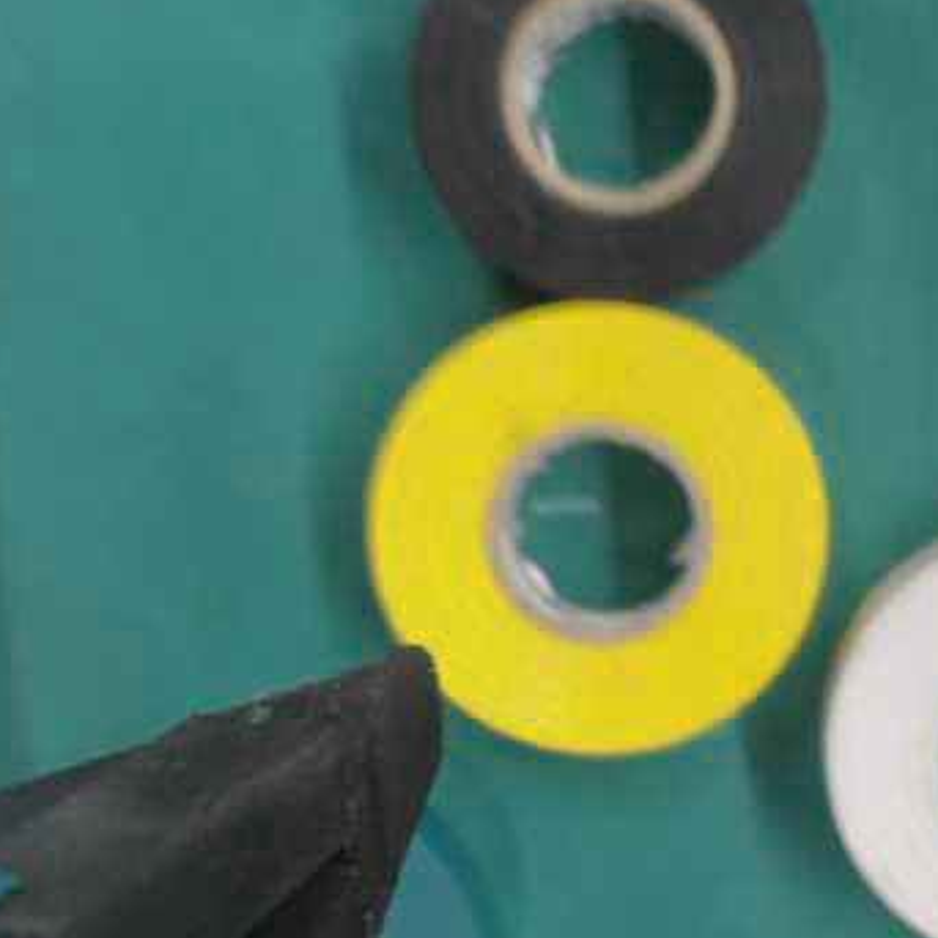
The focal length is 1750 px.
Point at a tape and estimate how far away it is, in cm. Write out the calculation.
Position in the image: (566, 678)
Opposite edges: (368, 527), (826, 527)
Span in the image = 826 - 368 = 458 px
Actual span: about 7.6 cm
Distance from the camera = focal length * actual span / span in the image = 1750 * 7.6 / 458 = 29.0 cm
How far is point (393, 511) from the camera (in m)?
0.29
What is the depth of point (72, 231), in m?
0.30
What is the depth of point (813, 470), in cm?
29.2
